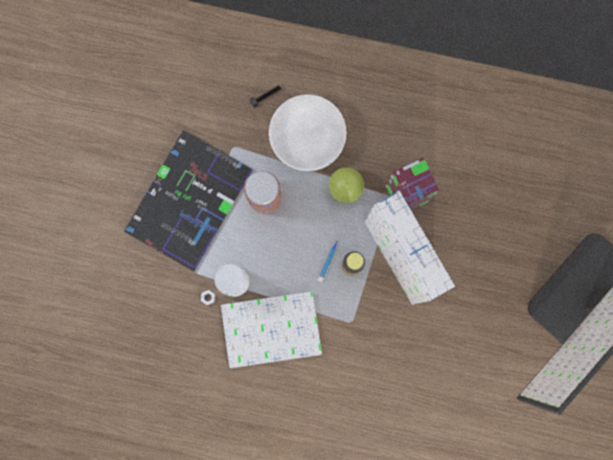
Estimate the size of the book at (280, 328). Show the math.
Physical size: about 18.3 cm
Opposite edges: (226, 336), (316, 323)
Size in the image = sqrt((316 - 226)^2 + (336 - 323)^2) = 91 px
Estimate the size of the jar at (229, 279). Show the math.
Physical size: about 6.4 cm
Opposite edges: (215, 279), (248, 279)
Size in the image = 248 - 215 = 33 px
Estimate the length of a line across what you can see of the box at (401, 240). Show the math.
Physical size: about 18.9 cm
Opposite edges: (380, 202), (434, 297)
Size in the image = sqrt((434 - 380)^2 + (297 - 202)^2) = 109 px
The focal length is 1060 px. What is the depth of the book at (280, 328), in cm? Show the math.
Depth = focal length * physical size / size in the image = 1060 * 18.3 / 91 = 213.2 cm
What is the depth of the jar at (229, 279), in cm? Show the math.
Depth = focal length * physical size / size in the image = 1060 * 6.4 / 33 = 205.6 cm
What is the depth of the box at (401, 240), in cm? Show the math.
Depth = focal length * physical size / size in the image = 1060 * 18.9 / 109 = 183.8 cm
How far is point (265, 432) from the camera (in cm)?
212.2
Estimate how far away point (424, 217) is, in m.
2.161
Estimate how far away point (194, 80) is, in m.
2.187
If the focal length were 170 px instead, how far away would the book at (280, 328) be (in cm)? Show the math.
Depth = focal length * physical size / size in the image = 170 * 18.3 / 91 = 34.2 cm
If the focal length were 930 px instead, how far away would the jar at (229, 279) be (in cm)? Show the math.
Depth = focal length * physical size / size in the image = 930 * 6.4 / 33 = 180.4 cm
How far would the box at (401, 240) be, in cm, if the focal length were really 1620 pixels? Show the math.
Depth = focal length * physical size / size in the image = 1620 * 18.9 / 109 = 280.9 cm
